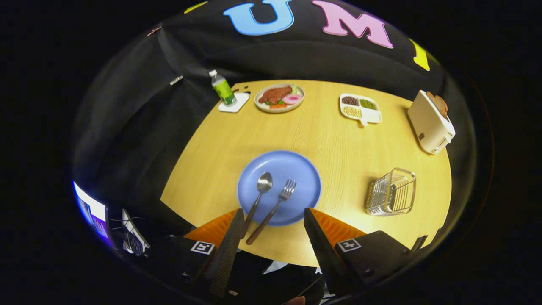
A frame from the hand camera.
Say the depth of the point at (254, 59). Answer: 552 mm
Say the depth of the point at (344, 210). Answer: 269 mm
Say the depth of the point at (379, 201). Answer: 211 mm
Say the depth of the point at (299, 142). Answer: 400 mm
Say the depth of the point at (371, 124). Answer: 375 mm
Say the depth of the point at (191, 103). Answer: 832 mm
